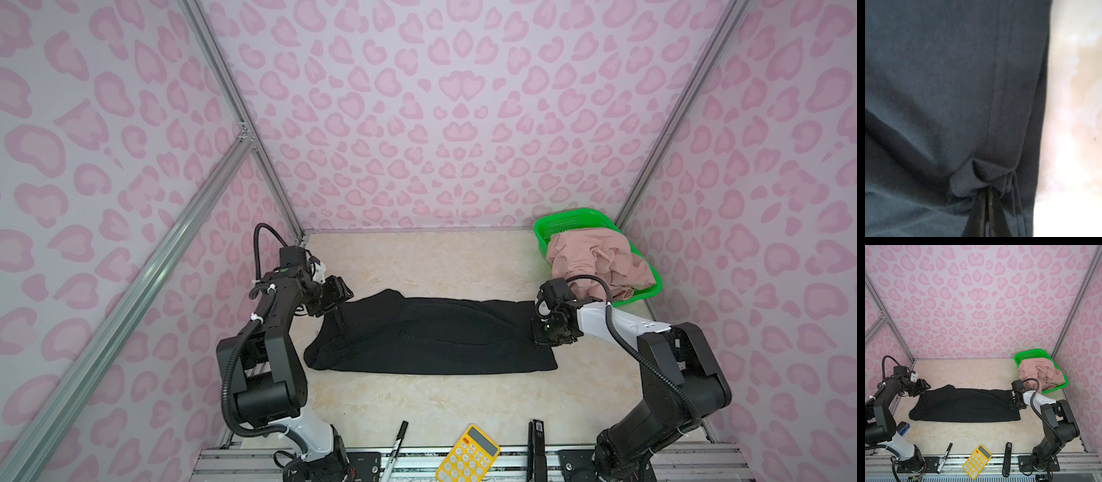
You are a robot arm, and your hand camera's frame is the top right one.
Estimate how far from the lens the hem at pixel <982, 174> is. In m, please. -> 0.084 meters
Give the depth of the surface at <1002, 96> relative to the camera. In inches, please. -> 3.0 inches
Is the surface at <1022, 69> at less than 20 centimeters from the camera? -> yes
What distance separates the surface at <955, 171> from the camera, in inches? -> 3.6 inches
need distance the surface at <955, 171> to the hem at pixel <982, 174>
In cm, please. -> 2.1 centimeters
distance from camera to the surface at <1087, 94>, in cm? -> 7.1 centimeters
